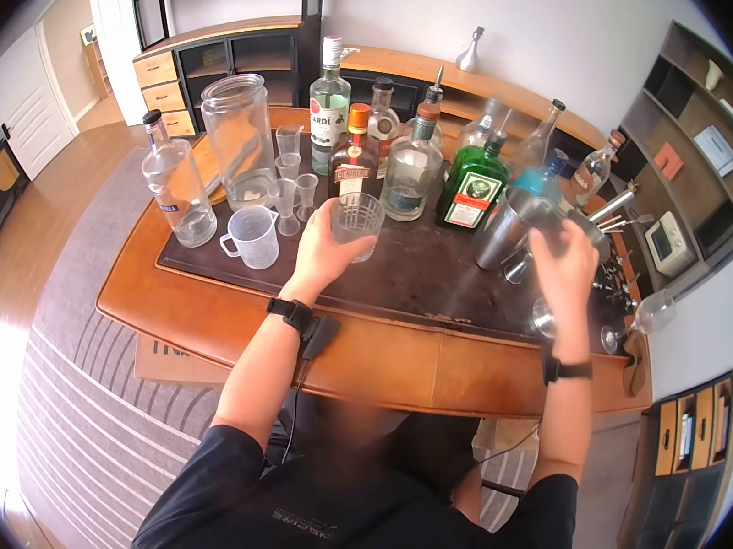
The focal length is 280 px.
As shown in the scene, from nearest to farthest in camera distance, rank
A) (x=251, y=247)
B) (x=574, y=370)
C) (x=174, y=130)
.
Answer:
(x=574, y=370)
(x=251, y=247)
(x=174, y=130)

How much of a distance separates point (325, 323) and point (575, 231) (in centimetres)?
36.4

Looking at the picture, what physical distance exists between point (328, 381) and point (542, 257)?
33.6 cm

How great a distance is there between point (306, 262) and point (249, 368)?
0.528 ft

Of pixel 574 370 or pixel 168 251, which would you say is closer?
pixel 574 370

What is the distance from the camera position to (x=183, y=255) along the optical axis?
18.29 inches

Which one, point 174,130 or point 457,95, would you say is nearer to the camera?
point 457,95

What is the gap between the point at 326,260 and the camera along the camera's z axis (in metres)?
0.378

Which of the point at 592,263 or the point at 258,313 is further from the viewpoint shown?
the point at 258,313

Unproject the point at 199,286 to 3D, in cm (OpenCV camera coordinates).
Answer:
(-29.2, 2.1, 43.2)

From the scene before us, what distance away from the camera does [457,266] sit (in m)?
0.523

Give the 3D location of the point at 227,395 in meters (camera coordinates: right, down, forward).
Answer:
(-0.178, 0.156, 0.308)

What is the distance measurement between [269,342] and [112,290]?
0.389 metres

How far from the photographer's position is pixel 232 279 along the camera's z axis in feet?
1.488

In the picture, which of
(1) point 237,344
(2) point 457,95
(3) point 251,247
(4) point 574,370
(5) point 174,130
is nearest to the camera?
(4) point 574,370

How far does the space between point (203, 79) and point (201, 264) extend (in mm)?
1587

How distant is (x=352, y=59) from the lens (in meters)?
1.123

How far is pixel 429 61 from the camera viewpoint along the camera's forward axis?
4.240 feet

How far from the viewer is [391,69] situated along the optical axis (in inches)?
42.72

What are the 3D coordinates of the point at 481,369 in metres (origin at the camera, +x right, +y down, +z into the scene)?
(0.188, 0.154, 0.416)

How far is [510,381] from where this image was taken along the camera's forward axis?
41.0cm

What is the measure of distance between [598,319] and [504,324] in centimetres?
29.1

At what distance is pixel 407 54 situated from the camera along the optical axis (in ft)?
4.395
